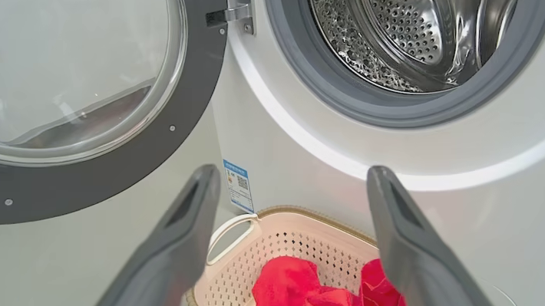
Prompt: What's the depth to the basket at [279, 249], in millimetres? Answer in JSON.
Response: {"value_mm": 603}

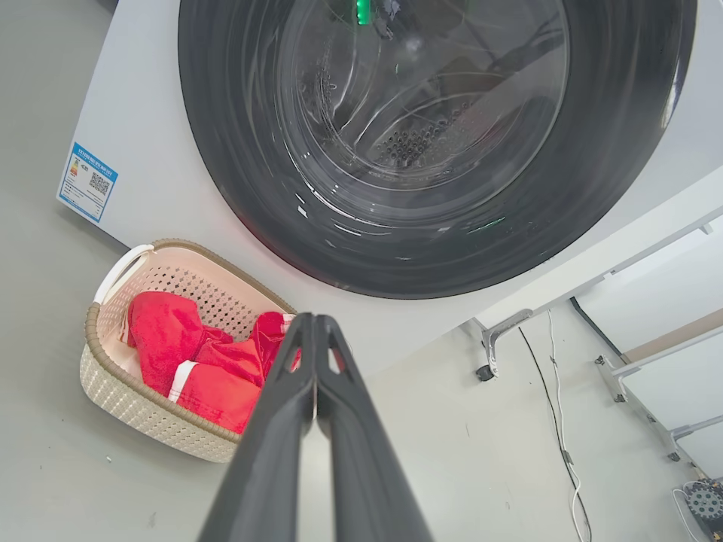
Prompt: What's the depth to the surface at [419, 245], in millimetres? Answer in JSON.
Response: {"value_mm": 450}

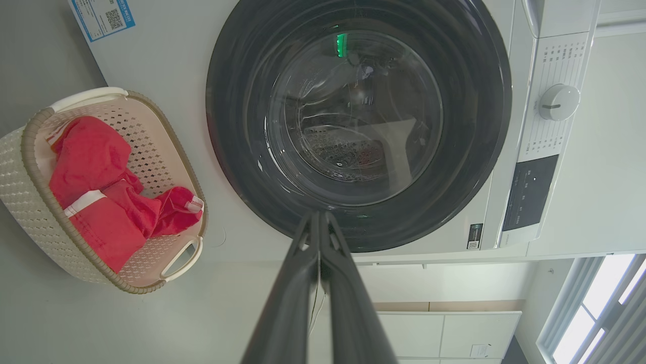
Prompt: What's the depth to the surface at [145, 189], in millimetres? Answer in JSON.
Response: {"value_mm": 419}

